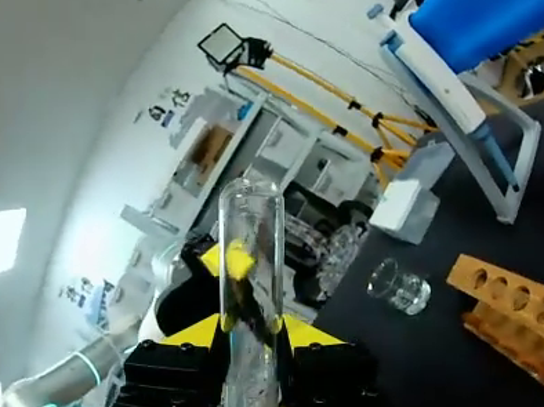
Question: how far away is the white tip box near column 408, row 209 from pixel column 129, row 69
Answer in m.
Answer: 2.60

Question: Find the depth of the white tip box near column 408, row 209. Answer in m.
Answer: 0.48

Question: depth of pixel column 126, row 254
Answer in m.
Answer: 2.35

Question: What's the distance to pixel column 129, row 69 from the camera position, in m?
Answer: 2.20

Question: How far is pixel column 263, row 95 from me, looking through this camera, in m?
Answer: 1.79

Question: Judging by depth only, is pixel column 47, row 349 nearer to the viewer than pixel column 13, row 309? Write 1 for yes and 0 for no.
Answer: 0

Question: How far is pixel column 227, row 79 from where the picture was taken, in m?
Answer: 2.17

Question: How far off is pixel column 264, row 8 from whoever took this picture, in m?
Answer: 2.28

